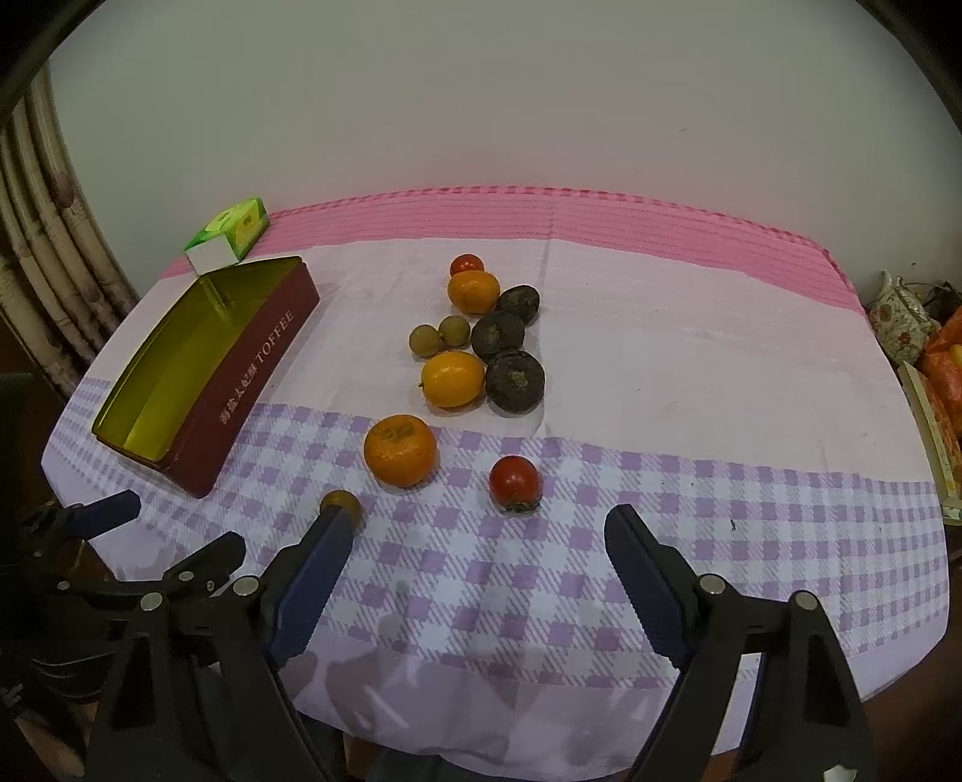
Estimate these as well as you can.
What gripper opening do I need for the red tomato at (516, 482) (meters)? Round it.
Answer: 0.03
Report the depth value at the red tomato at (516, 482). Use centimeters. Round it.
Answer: 19
